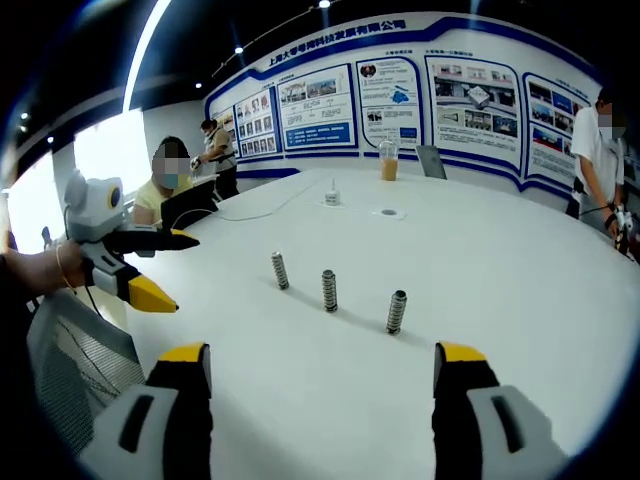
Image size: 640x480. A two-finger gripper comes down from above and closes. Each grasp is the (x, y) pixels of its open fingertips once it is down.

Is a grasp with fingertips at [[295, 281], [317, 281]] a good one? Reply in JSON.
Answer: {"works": false, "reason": "misses"}

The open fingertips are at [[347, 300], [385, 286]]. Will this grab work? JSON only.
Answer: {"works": false, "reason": "misses"}

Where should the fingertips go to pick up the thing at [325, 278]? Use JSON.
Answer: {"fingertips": [[319, 309], [338, 279]]}

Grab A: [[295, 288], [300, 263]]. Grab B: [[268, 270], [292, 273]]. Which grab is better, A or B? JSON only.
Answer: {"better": "B", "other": "misses"}

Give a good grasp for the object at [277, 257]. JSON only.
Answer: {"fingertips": [[269, 273], [291, 271]]}

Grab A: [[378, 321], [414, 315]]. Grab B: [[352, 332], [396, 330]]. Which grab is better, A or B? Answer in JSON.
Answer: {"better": "A", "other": "misses"}

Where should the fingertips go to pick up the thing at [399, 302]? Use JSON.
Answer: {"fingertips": [[372, 319], [417, 309]]}

